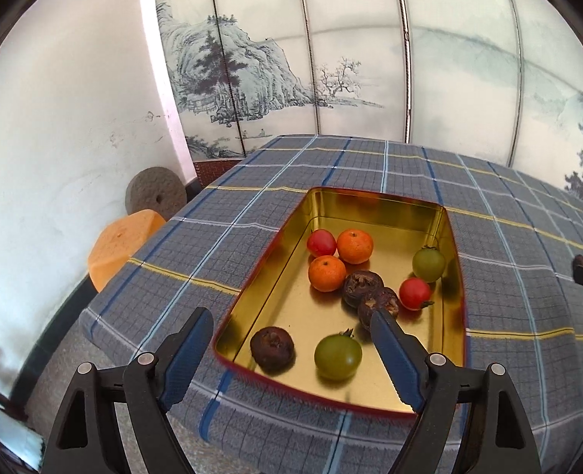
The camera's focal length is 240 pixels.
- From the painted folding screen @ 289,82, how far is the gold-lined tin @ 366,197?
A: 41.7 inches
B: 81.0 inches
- A: 41.7 inches
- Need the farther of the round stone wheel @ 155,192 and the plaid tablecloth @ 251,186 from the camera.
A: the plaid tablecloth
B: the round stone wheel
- B: the round stone wheel
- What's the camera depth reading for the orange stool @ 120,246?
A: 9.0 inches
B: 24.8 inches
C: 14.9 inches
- B: 24.8 inches
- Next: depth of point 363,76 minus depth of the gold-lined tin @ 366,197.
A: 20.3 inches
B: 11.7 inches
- A: 20.3 inches
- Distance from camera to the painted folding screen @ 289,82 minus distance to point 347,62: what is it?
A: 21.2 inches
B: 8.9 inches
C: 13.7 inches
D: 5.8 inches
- B: 8.9 inches
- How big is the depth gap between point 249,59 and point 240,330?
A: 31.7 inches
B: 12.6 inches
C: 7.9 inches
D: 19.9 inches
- A: 31.7 inches
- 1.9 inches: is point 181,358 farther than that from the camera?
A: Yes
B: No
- A: Yes
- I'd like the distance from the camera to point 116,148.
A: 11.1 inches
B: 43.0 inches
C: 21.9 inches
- B: 43.0 inches
